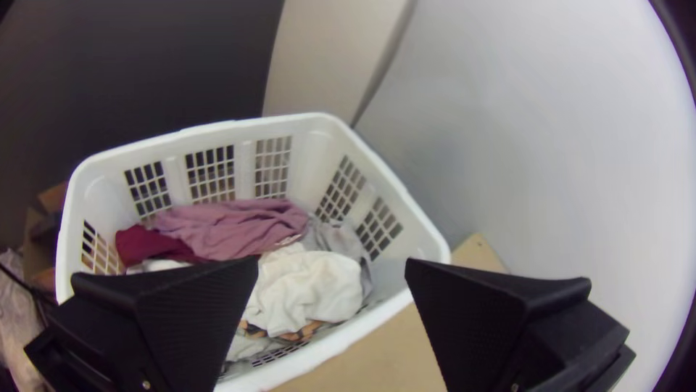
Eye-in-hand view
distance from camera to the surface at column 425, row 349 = 10.4 inches
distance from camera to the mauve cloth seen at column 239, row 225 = 19.7 inches
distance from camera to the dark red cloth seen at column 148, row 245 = 14.8 inches
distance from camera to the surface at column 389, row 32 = 18.3 inches
